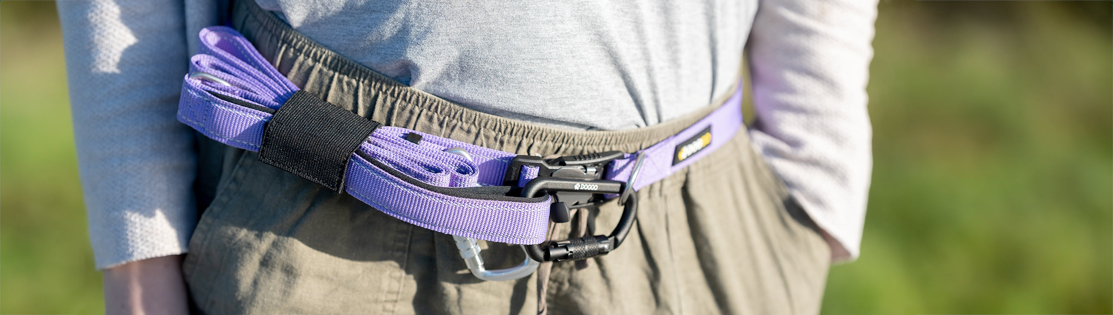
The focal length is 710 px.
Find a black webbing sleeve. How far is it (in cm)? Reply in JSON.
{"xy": [314, 139], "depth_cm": 41.1}
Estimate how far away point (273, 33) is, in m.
0.452
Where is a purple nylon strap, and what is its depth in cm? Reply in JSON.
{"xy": [405, 160], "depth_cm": 41.1}
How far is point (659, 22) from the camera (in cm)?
45.6
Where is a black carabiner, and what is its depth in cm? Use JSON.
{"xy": [585, 242], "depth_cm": 44.5}
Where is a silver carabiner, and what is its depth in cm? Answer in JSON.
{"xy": [474, 250], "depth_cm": 43.3}
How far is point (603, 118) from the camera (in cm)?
46.1
